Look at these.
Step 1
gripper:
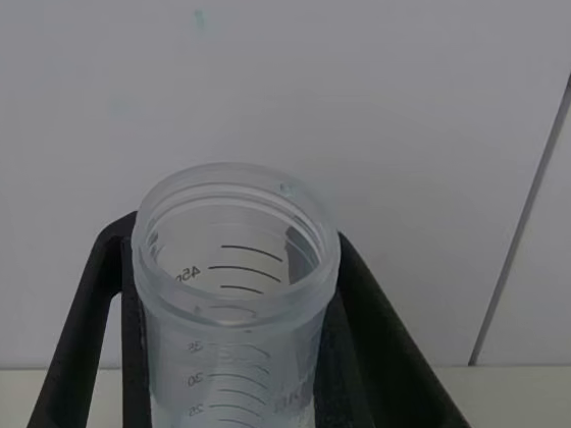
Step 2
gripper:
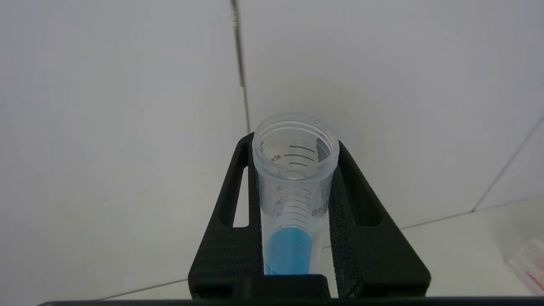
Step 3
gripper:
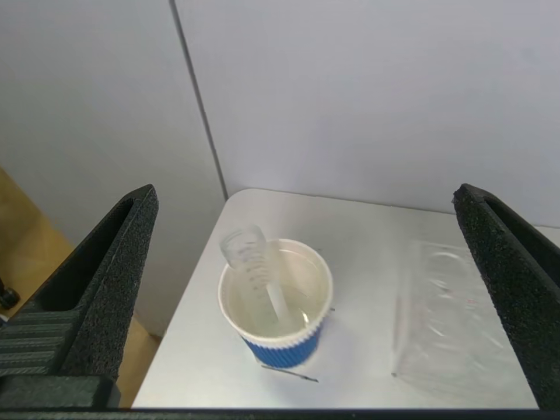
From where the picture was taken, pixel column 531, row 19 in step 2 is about 257 mm away.
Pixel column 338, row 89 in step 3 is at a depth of 326 mm.
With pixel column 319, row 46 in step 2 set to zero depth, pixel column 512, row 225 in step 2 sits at 241 mm.
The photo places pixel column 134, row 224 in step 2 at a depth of 323 mm.
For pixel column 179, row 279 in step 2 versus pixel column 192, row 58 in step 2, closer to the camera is pixel column 192, row 58 in step 2.
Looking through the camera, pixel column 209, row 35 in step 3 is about 318 mm away.
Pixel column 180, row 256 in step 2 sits 384 mm from the camera.
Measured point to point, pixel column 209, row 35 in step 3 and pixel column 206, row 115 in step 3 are 90 mm apart.
